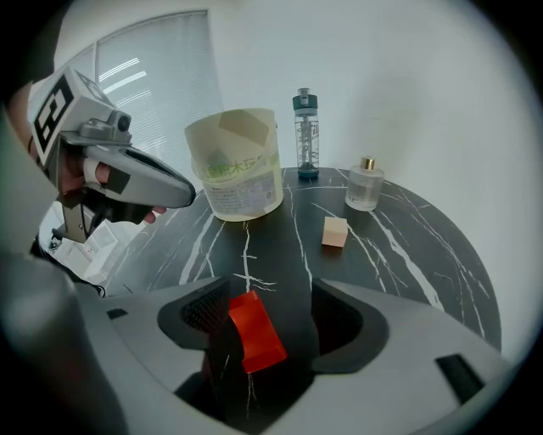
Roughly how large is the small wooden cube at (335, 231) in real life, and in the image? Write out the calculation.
Real span ≈ 4.0 cm
Opposite edges: (333, 246), (337, 217)
Span in pixels = √((337 - 333)² + (246 - 217)²) = 29 px
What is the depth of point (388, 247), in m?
0.147
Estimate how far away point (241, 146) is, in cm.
17.2
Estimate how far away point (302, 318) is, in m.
0.104
